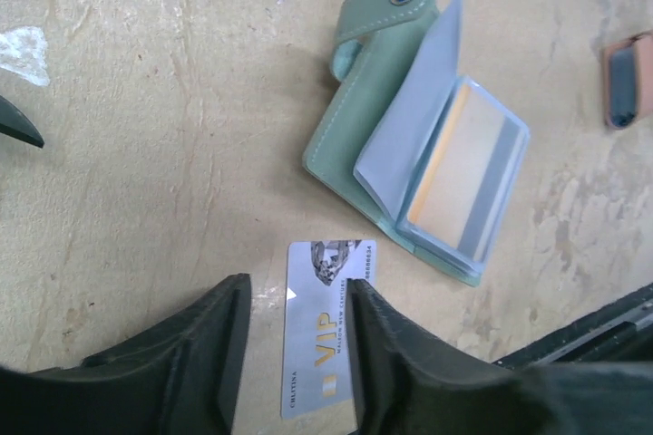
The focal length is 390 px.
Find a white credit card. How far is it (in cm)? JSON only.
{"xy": [326, 262], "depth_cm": 19.3}
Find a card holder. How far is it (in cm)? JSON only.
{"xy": [644, 58], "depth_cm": 33.2}
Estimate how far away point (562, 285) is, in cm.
34.3
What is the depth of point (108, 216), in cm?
13.7
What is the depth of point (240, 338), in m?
0.129
